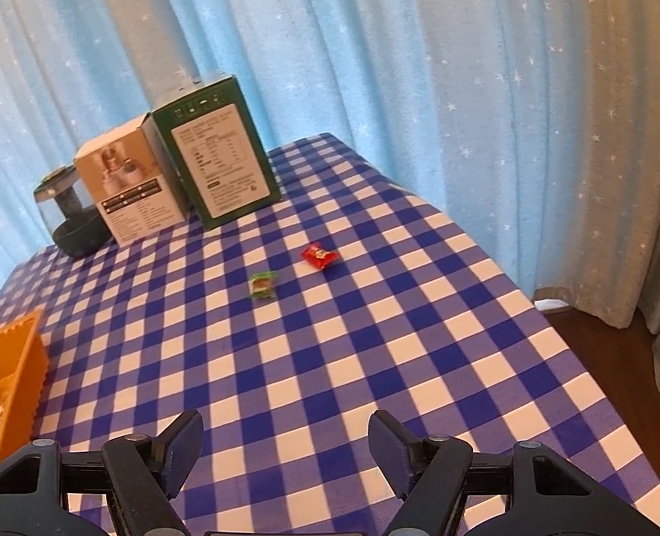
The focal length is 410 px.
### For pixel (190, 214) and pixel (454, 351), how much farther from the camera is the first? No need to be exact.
36 cm

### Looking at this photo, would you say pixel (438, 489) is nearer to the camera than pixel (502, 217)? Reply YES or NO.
YES

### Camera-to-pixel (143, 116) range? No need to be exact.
62 cm

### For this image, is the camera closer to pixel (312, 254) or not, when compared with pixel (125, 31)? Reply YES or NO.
YES

